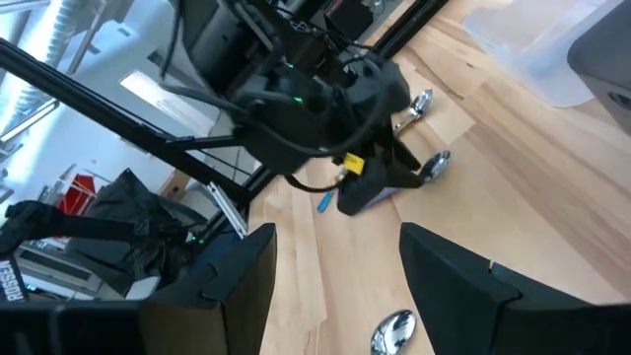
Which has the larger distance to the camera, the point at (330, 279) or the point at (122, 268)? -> The point at (122, 268)
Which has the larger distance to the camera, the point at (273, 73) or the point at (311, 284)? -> The point at (311, 284)
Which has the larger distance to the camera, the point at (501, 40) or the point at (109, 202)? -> The point at (109, 202)
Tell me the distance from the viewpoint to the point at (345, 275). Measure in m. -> Approx. 0.404 m
